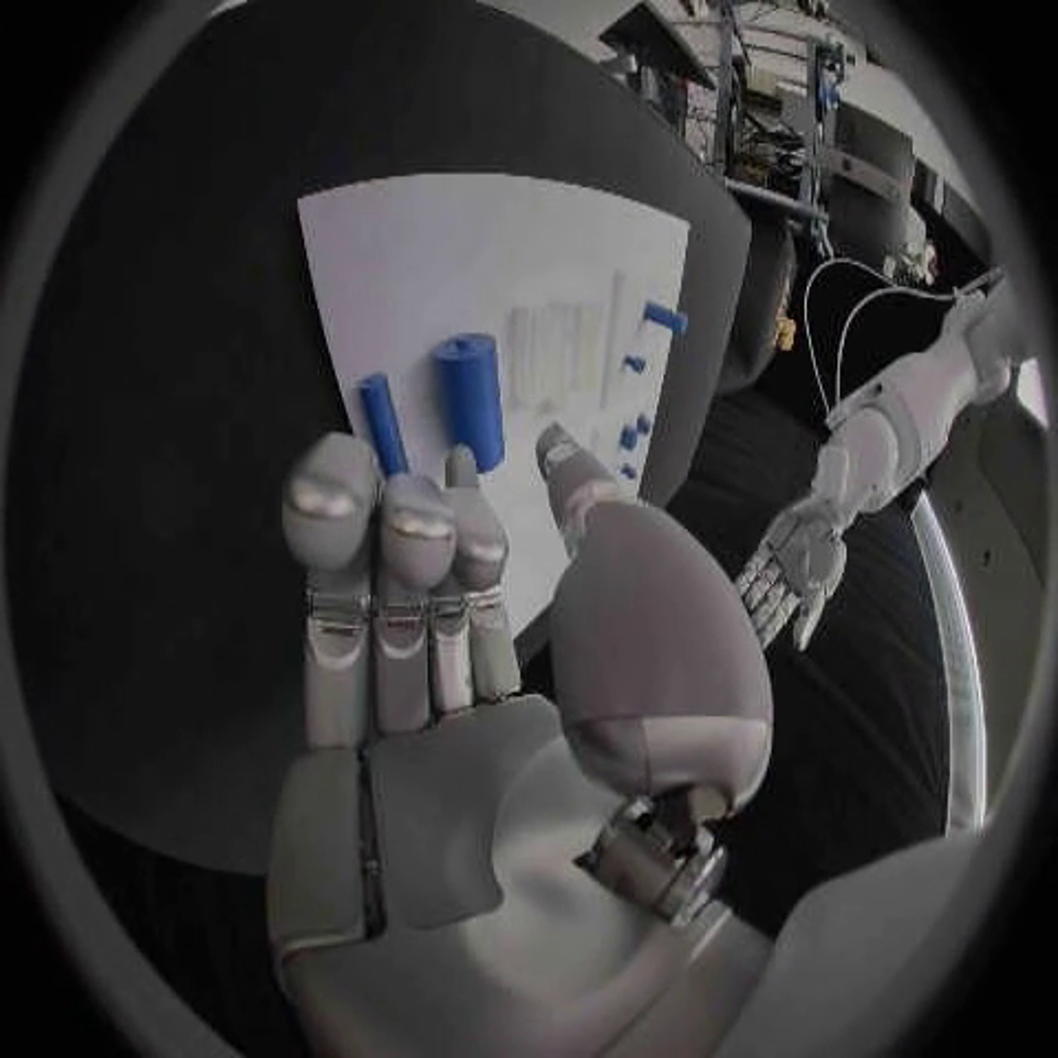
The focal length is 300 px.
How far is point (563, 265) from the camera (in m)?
0.172
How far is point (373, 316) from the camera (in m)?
0.117
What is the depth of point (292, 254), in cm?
8.2
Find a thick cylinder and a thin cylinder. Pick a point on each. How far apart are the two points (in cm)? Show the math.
Thick cylinder: at (466, 397), depth ≈ 14.1 cm
Thin cylinder: at (382, 422), depth ≈ 12.8 cm
Gap in the image plane ≈ 4.0 cm
Depth gap = 14.1 − 12.8 = 1.3 cm
Distance = √(gap in the image plane² + depth gap²) = √(4.0² + 1.3²) = 4.2 cm
